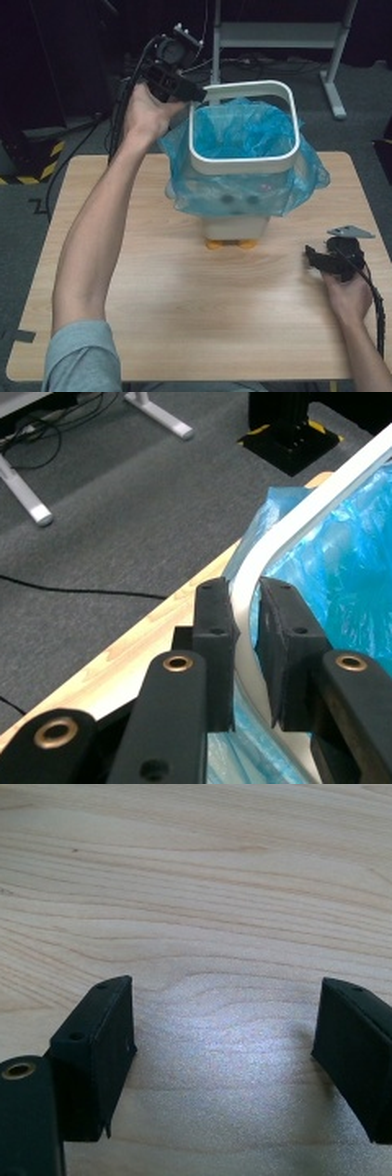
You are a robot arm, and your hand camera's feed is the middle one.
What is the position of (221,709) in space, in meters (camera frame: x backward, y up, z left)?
(-0.080, -0.028, -0.006)

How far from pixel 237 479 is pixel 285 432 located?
0.303m

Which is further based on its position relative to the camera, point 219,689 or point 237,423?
point 237,423

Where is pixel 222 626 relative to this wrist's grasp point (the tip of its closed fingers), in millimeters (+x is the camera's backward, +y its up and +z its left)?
(30, -1, 7)

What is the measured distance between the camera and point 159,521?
140.5 cm

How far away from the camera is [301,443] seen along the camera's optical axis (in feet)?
4.989

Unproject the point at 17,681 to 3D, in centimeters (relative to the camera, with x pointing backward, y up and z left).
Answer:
(-112.4, -29.4, 55.9)

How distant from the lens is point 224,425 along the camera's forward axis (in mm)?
1681

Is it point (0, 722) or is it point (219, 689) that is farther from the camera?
point (0, 722)

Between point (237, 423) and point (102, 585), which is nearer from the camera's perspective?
point (102, 585)

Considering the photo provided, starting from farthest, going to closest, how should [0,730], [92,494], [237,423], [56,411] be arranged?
[56,411]
[237,423]
[92,494]
[0,730]

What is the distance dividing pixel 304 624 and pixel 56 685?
3.808 feet

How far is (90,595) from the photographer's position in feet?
4.135

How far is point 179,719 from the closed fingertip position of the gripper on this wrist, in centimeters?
6.1

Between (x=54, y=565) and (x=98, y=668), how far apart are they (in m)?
0.994

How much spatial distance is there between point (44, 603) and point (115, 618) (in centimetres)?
27.1

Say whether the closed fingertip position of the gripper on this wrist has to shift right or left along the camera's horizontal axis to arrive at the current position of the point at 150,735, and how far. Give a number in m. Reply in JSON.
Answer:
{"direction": "left", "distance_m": 0.020}

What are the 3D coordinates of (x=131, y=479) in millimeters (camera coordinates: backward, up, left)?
(-1548, 471, 278)

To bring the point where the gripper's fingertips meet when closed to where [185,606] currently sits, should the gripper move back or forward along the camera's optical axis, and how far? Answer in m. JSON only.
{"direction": "forward", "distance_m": 0.376}

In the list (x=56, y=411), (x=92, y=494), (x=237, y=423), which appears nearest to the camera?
(x=92, y=494)

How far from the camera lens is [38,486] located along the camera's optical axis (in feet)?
5.212

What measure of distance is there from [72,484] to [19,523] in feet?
0.925

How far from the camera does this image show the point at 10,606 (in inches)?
50.10

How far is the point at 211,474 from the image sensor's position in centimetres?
151.3

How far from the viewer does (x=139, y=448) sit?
1652 millimetres

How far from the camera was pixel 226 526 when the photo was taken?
1.357 metres

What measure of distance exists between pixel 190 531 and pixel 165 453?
0.483 m
